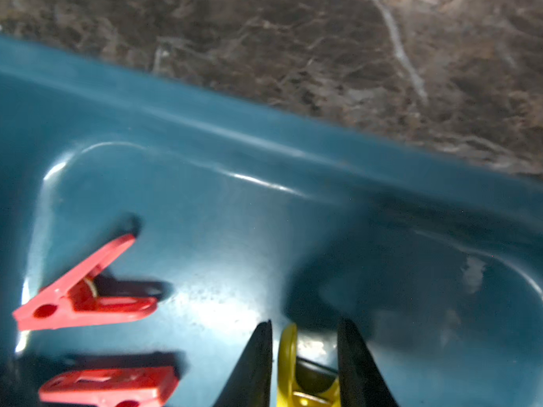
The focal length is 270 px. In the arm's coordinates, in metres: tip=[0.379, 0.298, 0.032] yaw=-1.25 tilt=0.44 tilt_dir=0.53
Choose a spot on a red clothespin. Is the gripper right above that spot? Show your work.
Red clothespin: at (114, 388)
Going straight down, the gripper lands at: (305, 315)
Error right in the image ~ -0.076 m
Error up in the image ~ -0.028 m
Image right, in the arm's axes = (cos(yaw), sin(yaw)) = (cos(-1.25), sin(-1.25)) = (0.315, -0.949)
Image up, in the arm's axes = (-sin(yaw), cos(yaw)) = (0.949, 0.315)
Move = error right * image right + error up * image up = -0.076 * (0.315, -0.949) + (-0.028) * (0.949, 0.315) = (-0.051, 0.063) m
Goal = tip + move = (0.379, 0.298) + (-0.051, 0.063) = (0.328, 0.361) m
Length of the move = sqrt((-0.051)**2 + 0.063**2) = 0.081 m
Lined up (within 0.02 m)? 0.081 >= 0.02, so no
